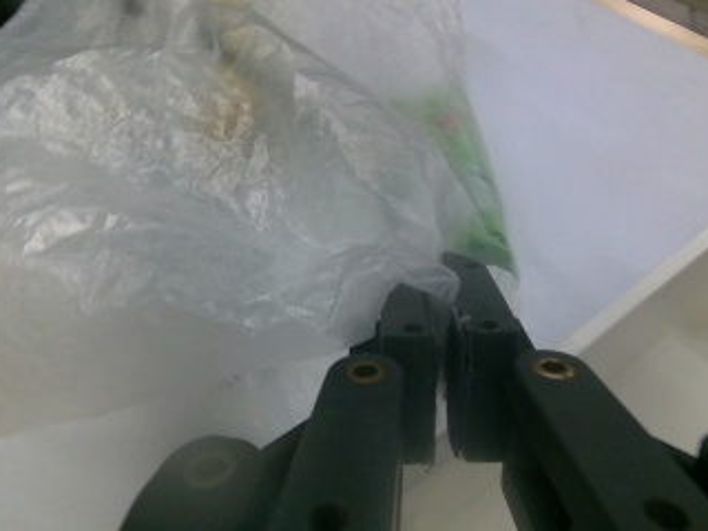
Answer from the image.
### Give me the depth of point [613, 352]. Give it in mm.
142 millimetres

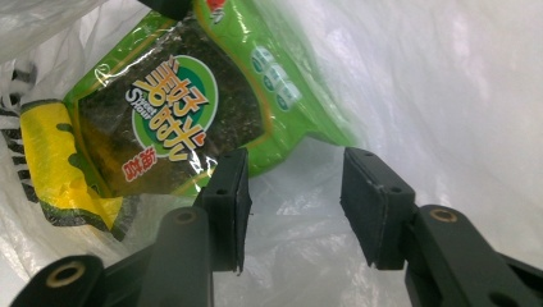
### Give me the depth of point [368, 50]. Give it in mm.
171 millimetres

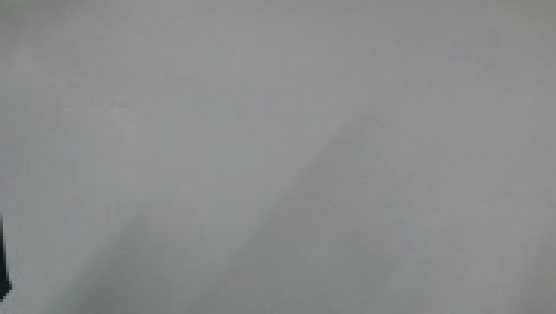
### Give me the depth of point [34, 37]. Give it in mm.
155 millimetres

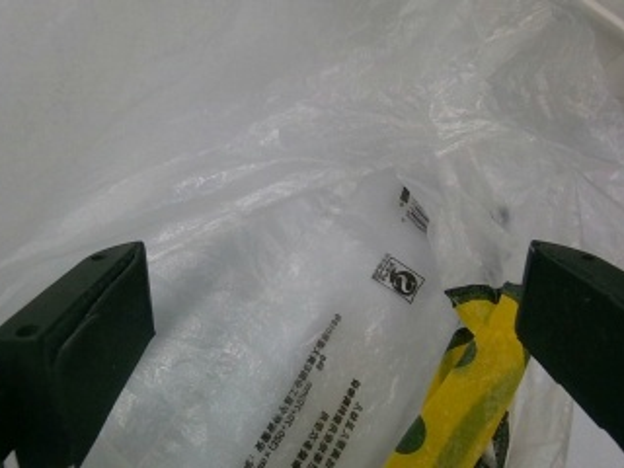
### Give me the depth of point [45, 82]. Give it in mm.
191 millimetres

